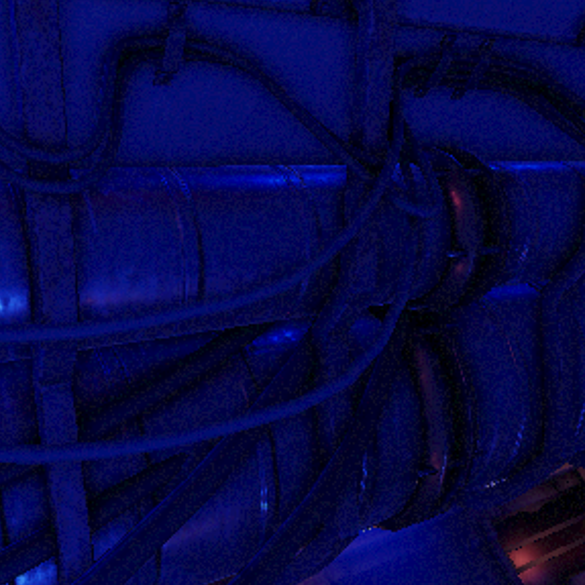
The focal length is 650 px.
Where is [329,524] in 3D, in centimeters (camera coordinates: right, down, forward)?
(21, 138, 379)

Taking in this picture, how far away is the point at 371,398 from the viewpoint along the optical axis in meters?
3.83

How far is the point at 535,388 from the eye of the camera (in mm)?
4777

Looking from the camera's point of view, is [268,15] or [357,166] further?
[268,15]

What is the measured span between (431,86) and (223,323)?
193 cm

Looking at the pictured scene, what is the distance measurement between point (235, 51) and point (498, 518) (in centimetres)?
1665

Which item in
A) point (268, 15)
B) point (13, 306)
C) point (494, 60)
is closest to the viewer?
point (13, 306)

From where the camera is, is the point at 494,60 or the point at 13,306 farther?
the point at 494,60

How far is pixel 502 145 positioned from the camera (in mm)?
4874

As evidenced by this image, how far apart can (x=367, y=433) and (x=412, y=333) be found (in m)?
0.94

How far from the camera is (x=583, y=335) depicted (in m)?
5.17

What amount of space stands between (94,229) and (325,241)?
3.84 ft

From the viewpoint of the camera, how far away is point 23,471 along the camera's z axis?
115 inches

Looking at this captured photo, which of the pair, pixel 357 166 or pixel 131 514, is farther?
pixel 131 514

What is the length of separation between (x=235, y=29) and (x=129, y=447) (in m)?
2.21

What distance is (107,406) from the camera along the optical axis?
3.23 meters

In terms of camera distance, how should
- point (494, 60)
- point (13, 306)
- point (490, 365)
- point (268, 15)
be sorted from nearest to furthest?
point (13, 306), point (268, 15), point (494, 60), point (490, 365)

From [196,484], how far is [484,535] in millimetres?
15217

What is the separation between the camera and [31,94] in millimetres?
2346

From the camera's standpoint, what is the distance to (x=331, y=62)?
3593mm

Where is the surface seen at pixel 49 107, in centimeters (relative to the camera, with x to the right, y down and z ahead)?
(-88, -67, 239)

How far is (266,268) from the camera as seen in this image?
3226 mm

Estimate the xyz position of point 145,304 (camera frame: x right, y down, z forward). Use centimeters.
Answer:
(-67, 6, 297)
